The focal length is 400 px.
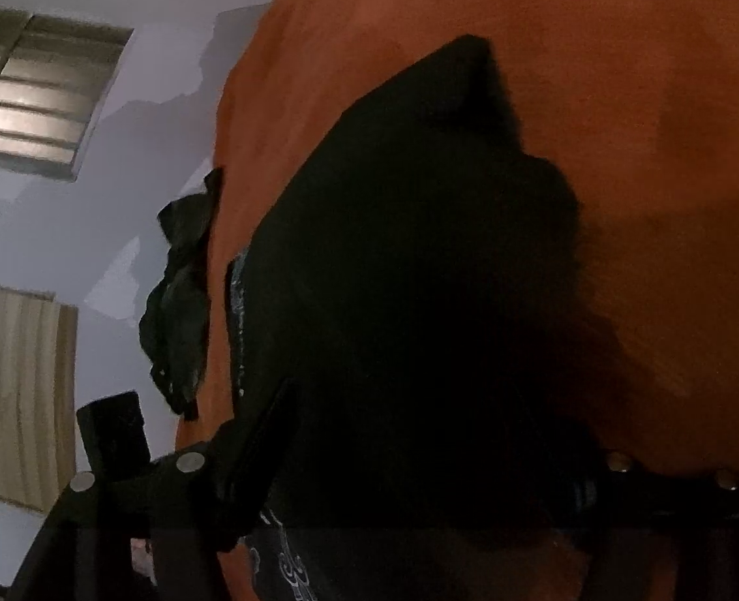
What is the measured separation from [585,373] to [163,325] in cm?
80.2

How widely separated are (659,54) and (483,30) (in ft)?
0.275

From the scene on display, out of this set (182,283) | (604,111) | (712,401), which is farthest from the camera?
(182,283)

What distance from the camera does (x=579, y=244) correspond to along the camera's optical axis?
0.323 feet

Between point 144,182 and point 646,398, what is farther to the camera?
point 144,182

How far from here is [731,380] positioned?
6.0 cm

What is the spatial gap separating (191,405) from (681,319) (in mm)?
794

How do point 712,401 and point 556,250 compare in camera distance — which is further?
point 556,250

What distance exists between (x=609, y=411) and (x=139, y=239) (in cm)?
108.4

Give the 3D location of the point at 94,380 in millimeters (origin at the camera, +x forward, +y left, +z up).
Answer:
(820, 691, -209)

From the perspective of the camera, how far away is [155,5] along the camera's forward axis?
828 mm

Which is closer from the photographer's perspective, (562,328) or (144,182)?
(562,328)

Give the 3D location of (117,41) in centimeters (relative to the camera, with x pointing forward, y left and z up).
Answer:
(87.5, 81.9, 78.1)

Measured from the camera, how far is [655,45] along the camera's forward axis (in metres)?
0.073

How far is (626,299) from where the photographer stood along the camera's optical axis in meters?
0.086

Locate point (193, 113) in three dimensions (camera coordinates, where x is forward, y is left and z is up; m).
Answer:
(1.016, 0.535, 0.541)

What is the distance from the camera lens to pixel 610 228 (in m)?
0.091

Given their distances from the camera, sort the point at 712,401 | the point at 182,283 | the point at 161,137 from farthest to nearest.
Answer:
the point at 161,137 > the point at 182,283 > the point at 712,401

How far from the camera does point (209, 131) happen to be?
1.046 meters

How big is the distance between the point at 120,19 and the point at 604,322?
1438mm

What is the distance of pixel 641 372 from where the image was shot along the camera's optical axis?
81mm

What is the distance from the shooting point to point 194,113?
102.1 cm

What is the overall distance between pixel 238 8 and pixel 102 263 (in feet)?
2.669
